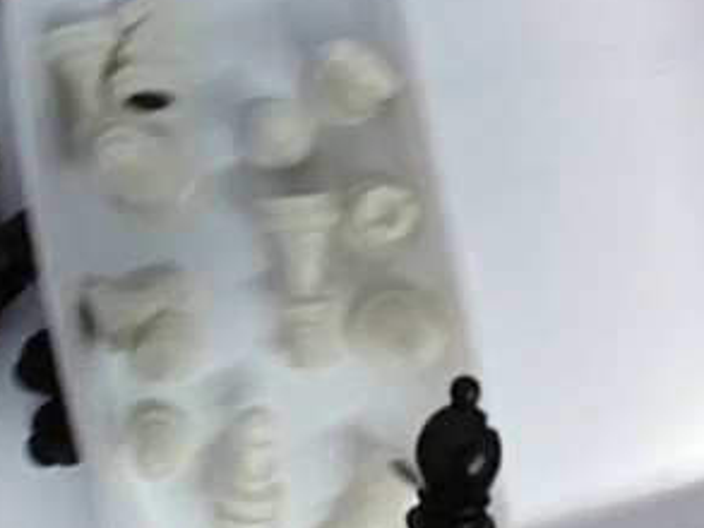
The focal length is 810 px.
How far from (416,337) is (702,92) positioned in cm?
10.1

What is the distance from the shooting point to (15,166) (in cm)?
17.9

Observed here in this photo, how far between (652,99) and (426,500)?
5.69 inches

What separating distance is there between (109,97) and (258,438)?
0.082m

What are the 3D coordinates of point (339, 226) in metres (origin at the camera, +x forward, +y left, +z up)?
(0.177, 0.003, 0.008)

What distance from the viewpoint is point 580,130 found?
0.630 feet

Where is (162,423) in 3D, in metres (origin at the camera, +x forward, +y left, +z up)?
(0.176, 0.043, -0.036)

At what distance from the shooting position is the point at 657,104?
194mm

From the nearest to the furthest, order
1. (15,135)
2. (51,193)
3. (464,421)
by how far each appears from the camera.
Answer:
(464,421)
(51,193)
(15,135)

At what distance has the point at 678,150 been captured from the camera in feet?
0.639

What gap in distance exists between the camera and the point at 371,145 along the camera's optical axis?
0.598 ft

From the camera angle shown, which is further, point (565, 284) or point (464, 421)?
point (565, 284)

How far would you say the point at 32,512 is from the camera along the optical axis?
18.0 cm

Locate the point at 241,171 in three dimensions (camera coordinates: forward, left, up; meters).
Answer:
(0.183, 0.025, 0.021)

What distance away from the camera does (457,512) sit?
0.085m

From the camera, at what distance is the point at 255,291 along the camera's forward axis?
0.603ft

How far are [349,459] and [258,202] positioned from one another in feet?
0.207

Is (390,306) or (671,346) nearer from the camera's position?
(390,306)

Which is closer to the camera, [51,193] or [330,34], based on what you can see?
[51,193]

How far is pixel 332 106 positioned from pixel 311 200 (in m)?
0.023

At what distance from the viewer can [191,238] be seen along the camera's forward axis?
182mm

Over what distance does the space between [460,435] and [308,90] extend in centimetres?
11.5

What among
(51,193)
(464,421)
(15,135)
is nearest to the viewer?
(464,421)
